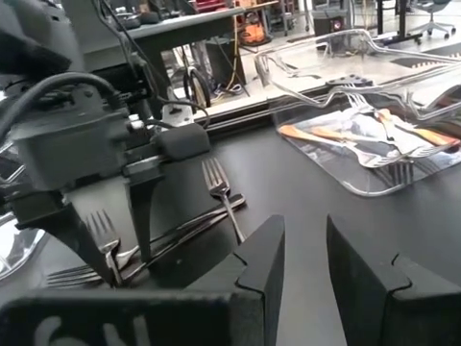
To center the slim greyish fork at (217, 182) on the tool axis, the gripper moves 8.0 centimetres left and 8.2 centimetres down.
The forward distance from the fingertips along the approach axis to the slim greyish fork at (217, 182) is 24.2 centimetres.
